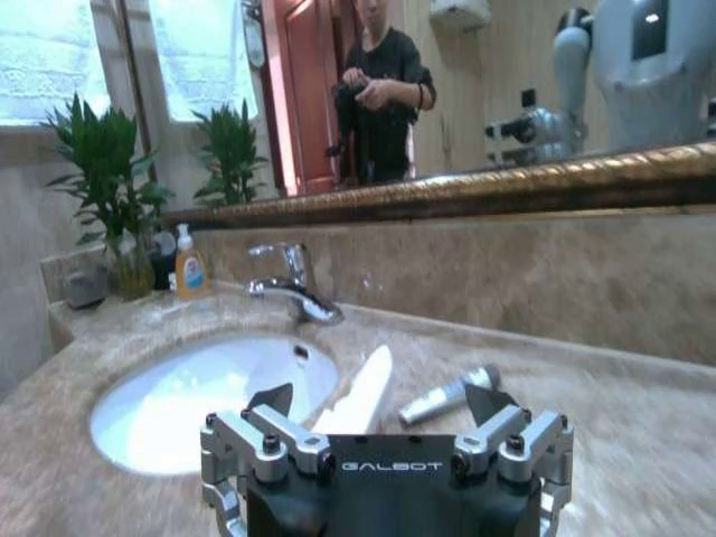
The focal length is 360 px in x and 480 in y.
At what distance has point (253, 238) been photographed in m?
1.014

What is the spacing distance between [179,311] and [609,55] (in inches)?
51.53

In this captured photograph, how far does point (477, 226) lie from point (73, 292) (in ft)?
4.115

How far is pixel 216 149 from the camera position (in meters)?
1.375

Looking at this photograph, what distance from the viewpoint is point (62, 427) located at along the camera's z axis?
49.6 centimetres

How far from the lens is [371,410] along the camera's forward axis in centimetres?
34.2

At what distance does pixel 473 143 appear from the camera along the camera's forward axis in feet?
9.121

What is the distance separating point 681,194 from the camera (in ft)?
1.242

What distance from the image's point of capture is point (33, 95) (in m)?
1.220

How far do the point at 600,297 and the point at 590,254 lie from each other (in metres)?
0.042

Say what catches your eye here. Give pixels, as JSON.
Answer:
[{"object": "packet", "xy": [360, 394]}]

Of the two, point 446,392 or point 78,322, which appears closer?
point 446,392

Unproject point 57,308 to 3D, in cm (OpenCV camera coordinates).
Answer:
(-101.4, 8.0, 121.2)

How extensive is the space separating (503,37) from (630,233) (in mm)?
2612

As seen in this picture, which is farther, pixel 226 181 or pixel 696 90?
pixel 226 181

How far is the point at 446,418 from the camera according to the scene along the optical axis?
39.8 centimetres

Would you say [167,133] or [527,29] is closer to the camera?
[167,133]

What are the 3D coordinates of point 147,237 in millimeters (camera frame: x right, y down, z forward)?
(-693, -93, 1177)
